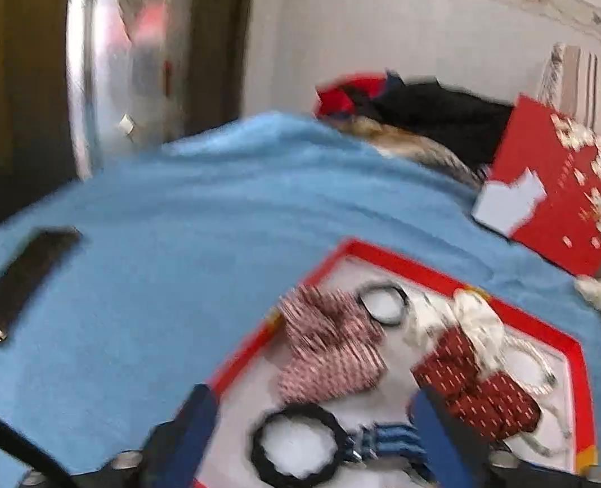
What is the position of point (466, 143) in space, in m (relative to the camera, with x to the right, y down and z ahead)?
(0.334, -0.218, 0.637)

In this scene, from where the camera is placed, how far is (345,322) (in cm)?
22.4

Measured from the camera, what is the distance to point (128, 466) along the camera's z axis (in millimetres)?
62

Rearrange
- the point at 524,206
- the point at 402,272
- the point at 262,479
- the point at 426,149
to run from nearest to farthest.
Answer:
the point at 262,479
the point at 402,272
the point at 524,206
the point at 426,149

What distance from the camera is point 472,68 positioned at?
72.6cm

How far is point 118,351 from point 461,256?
1.244ft

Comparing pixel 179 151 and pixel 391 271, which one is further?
pixel 179 151

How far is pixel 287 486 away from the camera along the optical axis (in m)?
0.147

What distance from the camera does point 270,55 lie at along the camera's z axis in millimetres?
1059

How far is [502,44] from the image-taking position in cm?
65.5

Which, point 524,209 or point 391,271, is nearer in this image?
point 391,271

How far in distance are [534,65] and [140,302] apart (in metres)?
0.924

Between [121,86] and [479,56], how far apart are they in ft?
2.949

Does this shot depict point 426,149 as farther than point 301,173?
Yes

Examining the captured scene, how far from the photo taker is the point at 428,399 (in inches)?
3.62

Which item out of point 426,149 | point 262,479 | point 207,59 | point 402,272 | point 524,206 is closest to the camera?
point 262,479

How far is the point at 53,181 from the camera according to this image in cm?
67.8

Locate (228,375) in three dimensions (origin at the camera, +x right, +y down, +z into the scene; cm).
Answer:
(-4.4, 7.8, 19.5)

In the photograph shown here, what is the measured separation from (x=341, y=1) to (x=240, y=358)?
1068 millimetres

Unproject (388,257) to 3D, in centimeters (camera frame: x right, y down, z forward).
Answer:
(8.5, 1.2, 32.7)

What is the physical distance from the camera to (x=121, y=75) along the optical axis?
28.83 inches

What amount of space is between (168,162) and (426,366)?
1.564 ft

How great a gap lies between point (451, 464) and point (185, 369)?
0.621 ft
